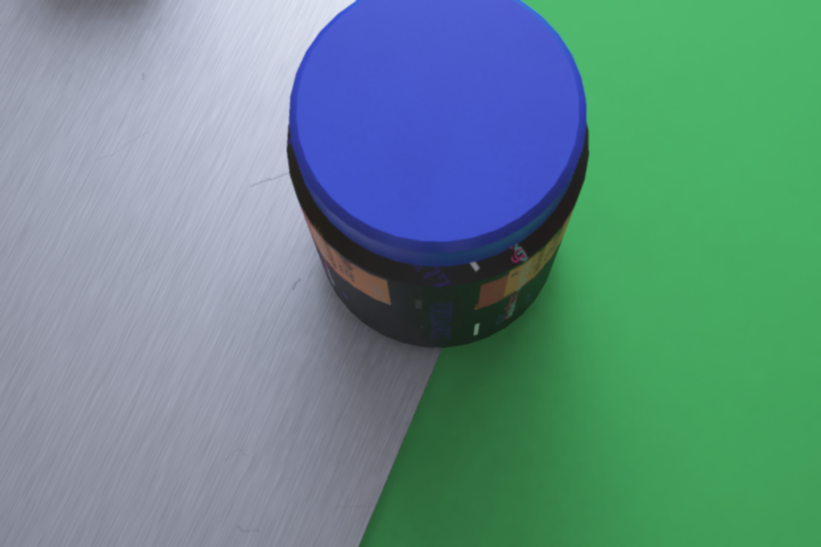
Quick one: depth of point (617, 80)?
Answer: 35.3 cm
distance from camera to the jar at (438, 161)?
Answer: 23.8 cm
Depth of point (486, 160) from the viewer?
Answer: 23.8 cm
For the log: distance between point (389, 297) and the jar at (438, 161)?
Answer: 4.6 cm
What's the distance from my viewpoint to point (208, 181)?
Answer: 34.4 cm
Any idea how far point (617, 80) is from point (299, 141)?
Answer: 15.0 cm
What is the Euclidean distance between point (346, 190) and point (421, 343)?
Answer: 9.0 cm
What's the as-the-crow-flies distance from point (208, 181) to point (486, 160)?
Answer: 13.4 cm
